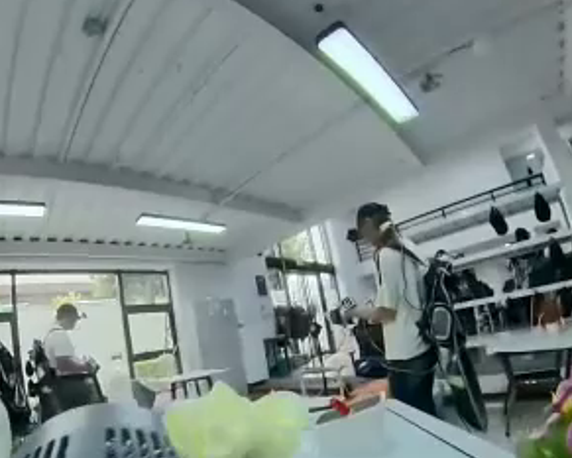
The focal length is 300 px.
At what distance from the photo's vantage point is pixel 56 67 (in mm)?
1558

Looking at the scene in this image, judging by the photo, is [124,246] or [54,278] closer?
[54,278]

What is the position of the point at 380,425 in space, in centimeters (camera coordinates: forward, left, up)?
(37.9, -15.6, -28.0)

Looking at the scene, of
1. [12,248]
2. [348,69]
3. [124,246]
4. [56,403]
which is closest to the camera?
[56,403]

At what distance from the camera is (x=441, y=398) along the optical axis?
87.10 inches

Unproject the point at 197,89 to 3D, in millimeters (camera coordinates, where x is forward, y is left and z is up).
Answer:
(2183, 608, 1067)

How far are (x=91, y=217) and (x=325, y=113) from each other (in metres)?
2.886

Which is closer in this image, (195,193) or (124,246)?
(195,193)

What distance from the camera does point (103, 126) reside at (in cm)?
216.7

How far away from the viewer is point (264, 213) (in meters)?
4.095

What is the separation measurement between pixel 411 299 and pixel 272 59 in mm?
1806

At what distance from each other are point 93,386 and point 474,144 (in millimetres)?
4423

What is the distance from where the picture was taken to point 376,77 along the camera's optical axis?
1.995 meters

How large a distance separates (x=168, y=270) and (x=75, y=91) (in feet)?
11.121

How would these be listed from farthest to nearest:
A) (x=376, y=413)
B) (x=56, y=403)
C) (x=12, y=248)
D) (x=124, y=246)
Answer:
(x=124, y=246), (x=12, y=248), (x=56, y=403), (x=376, y=413)

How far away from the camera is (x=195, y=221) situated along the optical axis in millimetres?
3425

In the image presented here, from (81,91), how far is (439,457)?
2554mm

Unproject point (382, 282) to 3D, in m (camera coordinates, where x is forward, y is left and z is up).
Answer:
(1.456, -0.477, -0.242)

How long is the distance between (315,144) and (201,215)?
170.6cm

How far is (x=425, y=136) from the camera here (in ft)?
11.106

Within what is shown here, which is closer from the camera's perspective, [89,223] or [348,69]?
[348,69]

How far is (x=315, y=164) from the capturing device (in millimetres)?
3522

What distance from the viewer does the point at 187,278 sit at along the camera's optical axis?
4.634 meters
